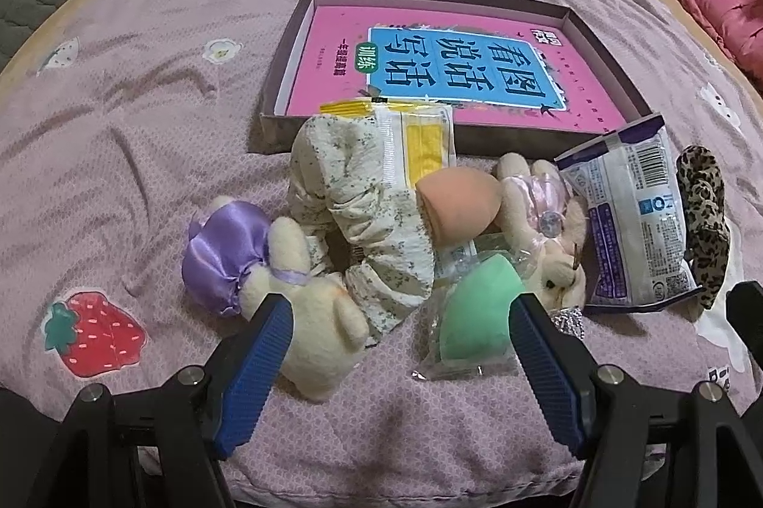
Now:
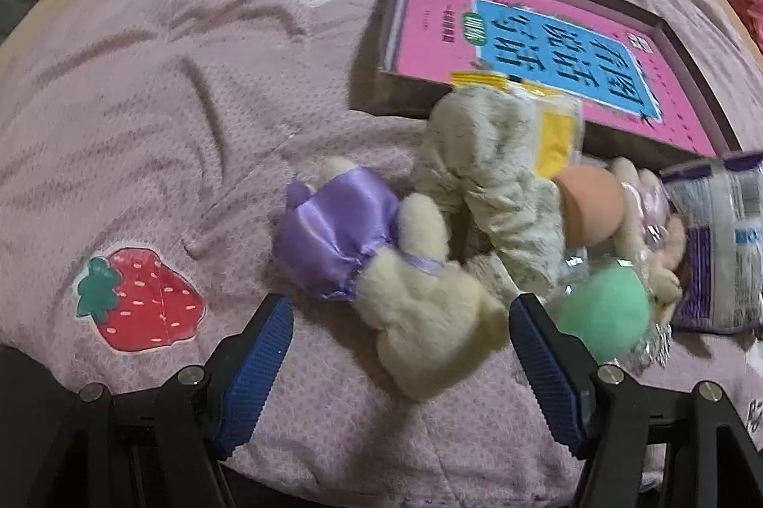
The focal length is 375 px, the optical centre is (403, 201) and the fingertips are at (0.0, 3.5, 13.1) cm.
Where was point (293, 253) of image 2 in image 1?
[190, 279]
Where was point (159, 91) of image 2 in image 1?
[96, 159]
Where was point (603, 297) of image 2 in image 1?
[478, 290]
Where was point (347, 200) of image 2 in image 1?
[224, 229]
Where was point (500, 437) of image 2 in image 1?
[405, 433]
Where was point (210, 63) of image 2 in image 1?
[132, 130]
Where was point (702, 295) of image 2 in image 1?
[615, 273]
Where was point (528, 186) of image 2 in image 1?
[382, 196]
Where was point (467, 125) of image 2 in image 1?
[313, 152]
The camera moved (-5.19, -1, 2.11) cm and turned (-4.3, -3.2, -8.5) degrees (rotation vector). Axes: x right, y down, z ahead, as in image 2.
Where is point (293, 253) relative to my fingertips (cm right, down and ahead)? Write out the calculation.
Same point in image 1: (190, 279)
Lens distortion: too large to triangulate
Estimated depth ≈ 14.1 cm
Right of the camera ≈ -4.3 cm
Down from the camera ≈ 2.0 cm
Offset = (right, down, depth) - fingertips = (-4.3, 2.0, 14.1) - (0.0, 3.5, 13.1) = (-4.3, -1.5, 1.0) cm
If I closed now, would that point be between the fingertips? maybe
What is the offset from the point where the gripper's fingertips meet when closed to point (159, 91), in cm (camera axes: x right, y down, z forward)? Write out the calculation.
Same point in image 1: (96, 159)
Lens distortion: too large to triangulate
Estimated depth ≈ 18.9 cm
Right of the camera ≈ -15.1 cm
Down from the camera ≈ -6.8 cm
Offset = (right, down, depth) - fingertips = (-15.1, -6.8, 18.9) - (0.0, 3.5, 13.1) = (-15.1, -10.3, 5.8) cm
If I closed now, would that point be between the fingertips? no
